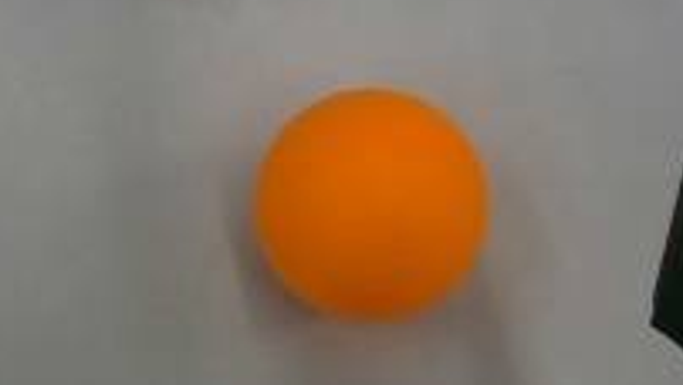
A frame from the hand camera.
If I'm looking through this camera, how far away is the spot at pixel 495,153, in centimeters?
Close to 15.8 cm.

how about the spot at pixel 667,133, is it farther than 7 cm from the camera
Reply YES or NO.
YES

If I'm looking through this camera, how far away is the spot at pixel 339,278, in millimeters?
I'd say 124 mm.

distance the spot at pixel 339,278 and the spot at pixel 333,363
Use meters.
I'd say 0.027 m.

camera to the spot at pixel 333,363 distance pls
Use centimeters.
It's about 14.3 cm away.

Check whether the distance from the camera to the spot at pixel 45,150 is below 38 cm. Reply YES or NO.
YES

